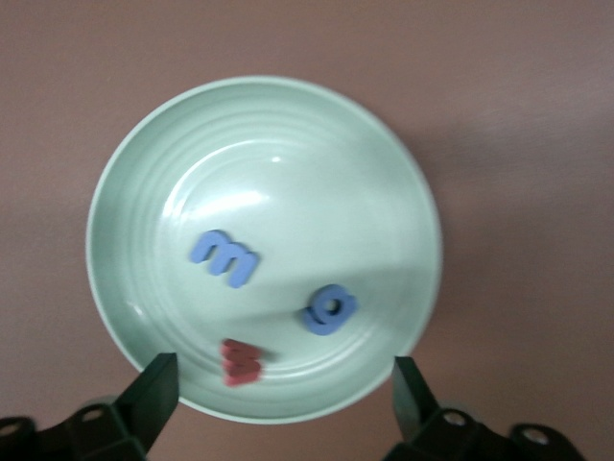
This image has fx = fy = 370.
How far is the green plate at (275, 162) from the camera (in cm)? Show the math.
Real span: about 19.7 cm
Edges: (121, 143), (406, 353)
Span in pixels = sqrt((406 - 121)^2 + (353 - 143)^2) = 354 px
Distance from the camera = focal length * real span / span in pixels = 370 * 19.7 / 354 = 20.6 cm
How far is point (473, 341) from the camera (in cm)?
24.0
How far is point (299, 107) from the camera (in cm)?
20.6
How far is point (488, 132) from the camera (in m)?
0.22
